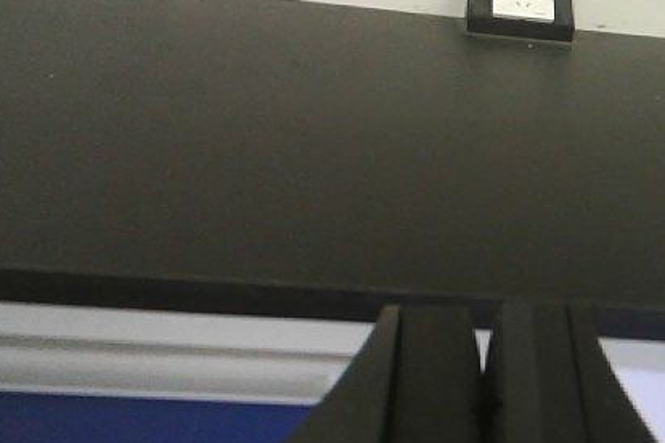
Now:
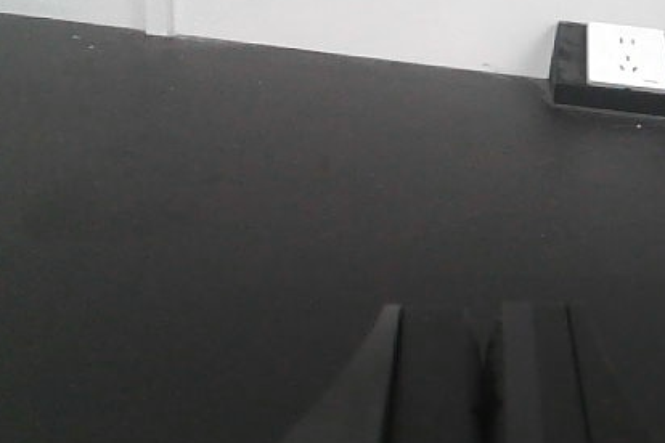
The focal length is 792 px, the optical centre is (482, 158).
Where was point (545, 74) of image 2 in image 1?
[462, 13]
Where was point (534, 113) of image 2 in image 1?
[452, 39]
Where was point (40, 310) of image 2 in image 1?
[131, 126]
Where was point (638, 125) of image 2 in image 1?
[531, 48]
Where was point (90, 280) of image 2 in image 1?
[157, 114]
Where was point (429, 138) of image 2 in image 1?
[373, 51]
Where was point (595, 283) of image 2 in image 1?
[486, 122]
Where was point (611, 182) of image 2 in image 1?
[504, 76]
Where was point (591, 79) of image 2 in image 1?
[496, 13]
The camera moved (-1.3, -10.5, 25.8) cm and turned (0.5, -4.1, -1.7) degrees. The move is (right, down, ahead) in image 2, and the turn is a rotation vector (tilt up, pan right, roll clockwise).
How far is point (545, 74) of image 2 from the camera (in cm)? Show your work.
Match in image 1: (462, 13)
Lens distortion: small
Corrected for the turn = (462, 13) rotated by (-0.5, 4.1, 1.7) degrees = (523, 20)
Parallax in y = 20 - 74 = -54 px
Pixels from centre = 20 - 158 = -138 px
Depth = (focal length * move down - pixels from centre * move ahead) / parallax = (792 * (-10.5) - (-138) * 25.8) / (-54) = (-8316 - (-3560.4)) / (-54) = -4755.6 / (-54) = 88.1 cm
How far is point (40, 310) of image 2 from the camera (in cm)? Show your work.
Match in image 1: (131, 126)
Lens distortion: small
Corrected for the turn = (131, 126) rotated by (-0.5, 4.1, 1.7) degrees = (198, 124)
Parallax in y = 124 - 310 = -186 px
Pixels from centre = 124 - 158 = -34 px
Depth = (focal length * move down - pixels from centre * move ahead) / parallax = (792 * (-10.5) - (-34) * 25.8) / (-186) = (-8316 - (-877.2)) / (-186) = -7438.8 / (-186) = 40.0 cm
